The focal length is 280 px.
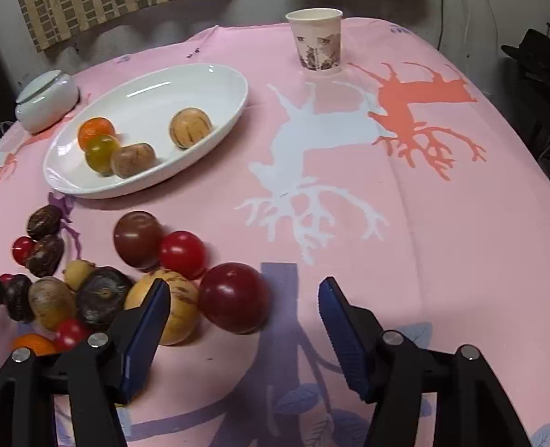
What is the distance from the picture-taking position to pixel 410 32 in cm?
41.8

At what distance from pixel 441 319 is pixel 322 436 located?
0.093 meters

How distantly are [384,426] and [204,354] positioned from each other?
12.7 cm

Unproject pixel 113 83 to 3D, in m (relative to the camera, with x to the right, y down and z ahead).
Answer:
(-0.290, -0.255, 0.408)

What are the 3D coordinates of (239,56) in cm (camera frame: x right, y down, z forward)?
(-5.2, -26.7, 39.4)

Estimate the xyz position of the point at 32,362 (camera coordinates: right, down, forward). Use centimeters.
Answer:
(-6.7, 4.1, 5.1)

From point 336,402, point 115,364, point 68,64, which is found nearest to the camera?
point 115,364

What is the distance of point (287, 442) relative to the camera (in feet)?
0.378

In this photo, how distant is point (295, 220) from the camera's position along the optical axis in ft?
0.655

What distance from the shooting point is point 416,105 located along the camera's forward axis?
0.258 meters

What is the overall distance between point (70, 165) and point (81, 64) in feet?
3.498

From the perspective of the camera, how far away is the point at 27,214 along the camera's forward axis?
238mm

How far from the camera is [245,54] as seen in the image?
39.6cm

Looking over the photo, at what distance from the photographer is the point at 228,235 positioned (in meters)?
0.200

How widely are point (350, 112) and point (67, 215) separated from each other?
0.307 m

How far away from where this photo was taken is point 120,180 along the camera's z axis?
0.243m

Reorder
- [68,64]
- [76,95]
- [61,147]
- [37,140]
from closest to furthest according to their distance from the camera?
1. [61,147]
2. [37,140]
3. [76,95]
4. [68,64]

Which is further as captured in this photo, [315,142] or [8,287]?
[315,142]

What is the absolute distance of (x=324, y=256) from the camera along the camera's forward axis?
179mm

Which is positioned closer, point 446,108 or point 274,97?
point 446,108

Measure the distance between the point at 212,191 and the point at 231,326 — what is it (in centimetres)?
12.1

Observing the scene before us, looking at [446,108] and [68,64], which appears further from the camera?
[68,64]

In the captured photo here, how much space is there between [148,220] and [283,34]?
0.437 meters
